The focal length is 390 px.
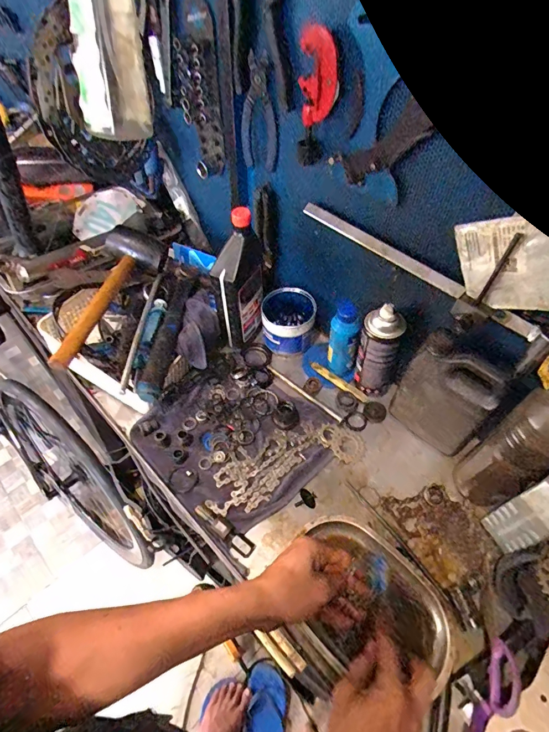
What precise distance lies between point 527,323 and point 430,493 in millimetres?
285

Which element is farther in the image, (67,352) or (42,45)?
(67,352)

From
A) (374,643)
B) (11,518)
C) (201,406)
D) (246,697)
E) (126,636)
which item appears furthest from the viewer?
(11,518)

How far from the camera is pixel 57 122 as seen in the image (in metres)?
0.404

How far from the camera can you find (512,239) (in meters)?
0.415

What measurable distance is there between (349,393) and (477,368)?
0.230 m

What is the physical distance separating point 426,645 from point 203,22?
2.908ft

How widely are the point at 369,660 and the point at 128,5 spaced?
26.70 inches

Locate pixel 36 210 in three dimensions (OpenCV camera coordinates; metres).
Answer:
(-0.547, -0.357, 0.892)

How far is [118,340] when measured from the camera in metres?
0.681

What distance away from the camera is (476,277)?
1.538 feet

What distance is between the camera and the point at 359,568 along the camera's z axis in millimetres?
462

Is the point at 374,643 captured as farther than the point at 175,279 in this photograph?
No

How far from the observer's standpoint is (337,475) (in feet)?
2.004

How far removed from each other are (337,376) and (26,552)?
52.12 inches

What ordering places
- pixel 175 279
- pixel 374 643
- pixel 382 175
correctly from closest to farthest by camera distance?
pixel 374 643 → pixel 382 175 → pixel 175 279

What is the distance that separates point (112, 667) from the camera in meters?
0.337

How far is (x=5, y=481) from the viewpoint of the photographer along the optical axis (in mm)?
1529

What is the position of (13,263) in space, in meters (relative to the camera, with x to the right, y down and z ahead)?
(-0.464, -0.181, 0.690)

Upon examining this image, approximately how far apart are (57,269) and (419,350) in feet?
2.177

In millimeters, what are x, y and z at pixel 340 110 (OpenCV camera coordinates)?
(83, -323, 491)

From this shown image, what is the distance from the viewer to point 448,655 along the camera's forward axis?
455 mm

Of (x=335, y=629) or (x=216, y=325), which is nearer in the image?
(x=335, y=629)
